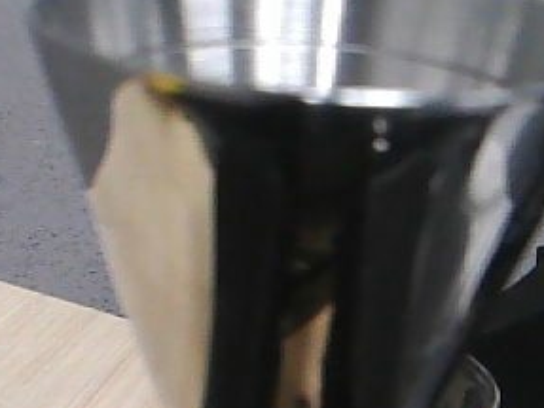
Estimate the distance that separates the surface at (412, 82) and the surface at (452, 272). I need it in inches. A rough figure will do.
around 2 in
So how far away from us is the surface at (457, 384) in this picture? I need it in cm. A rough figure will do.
around 23 cm
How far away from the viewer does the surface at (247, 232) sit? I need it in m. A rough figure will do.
around 0.06 m
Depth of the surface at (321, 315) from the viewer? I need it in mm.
around 66 mm
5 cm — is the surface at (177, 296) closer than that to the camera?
nope
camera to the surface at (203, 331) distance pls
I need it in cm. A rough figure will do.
around 7 cm
